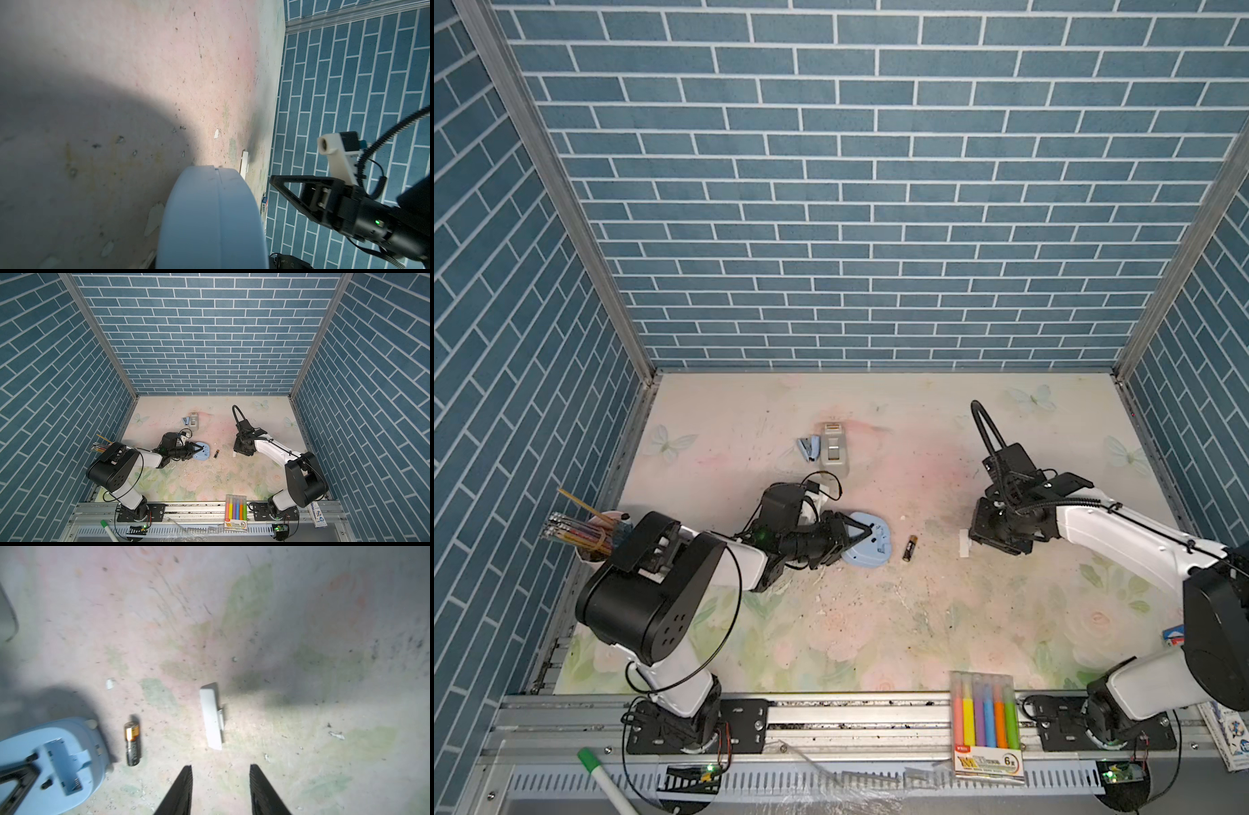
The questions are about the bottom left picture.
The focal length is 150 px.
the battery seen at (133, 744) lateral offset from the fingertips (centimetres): left 9.6
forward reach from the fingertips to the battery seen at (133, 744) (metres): 0.062
